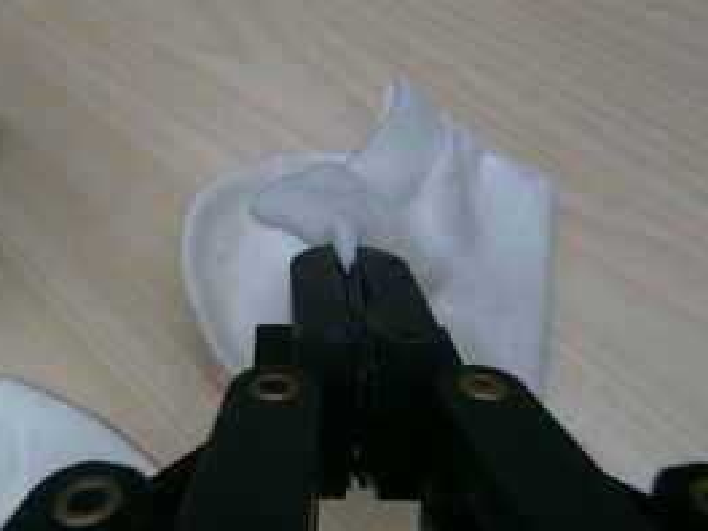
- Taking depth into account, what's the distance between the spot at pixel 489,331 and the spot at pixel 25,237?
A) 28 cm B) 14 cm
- B) 14 cm
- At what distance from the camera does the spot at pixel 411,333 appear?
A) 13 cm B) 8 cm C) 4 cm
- B) 8 cm
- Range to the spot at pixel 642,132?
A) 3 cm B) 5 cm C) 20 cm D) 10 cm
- C) 20 cm
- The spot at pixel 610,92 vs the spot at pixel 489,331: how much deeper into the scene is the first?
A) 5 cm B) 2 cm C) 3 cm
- A) 5 cm
